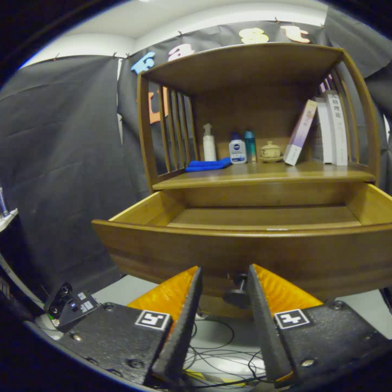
If I'm looking through this camera, how far away is the teal bottle at (250, 145)? From the viewpoint of this photo, the teal bottle at (250, 145) is 60.7 centimetres away.
If I'm looking through this camera, how far away is the lidded ceramic cup at (270, 151)? From the viewpoint of this photo, the lidded ceramic cup at (270, 151) is 53.6 centimetres away.
If I'm looking through this camera, how far away is the blue cloth at (207, 164)? From the viewpoint of this photo, the blue cloth at (207, 164) is 58.0 centimetres away.
If I'm looking through this camera, how far away is the surface at (227, 216)? From the viewpoint of this photo, the surface at (227, 216) is 44.6 centimetres away.
If I'm looking through this camera, how far away is the drawer floor at (264, 216)? From the viewpoint of this photo, the drawer floor at (264, 216) is 39.7 centimetres away.
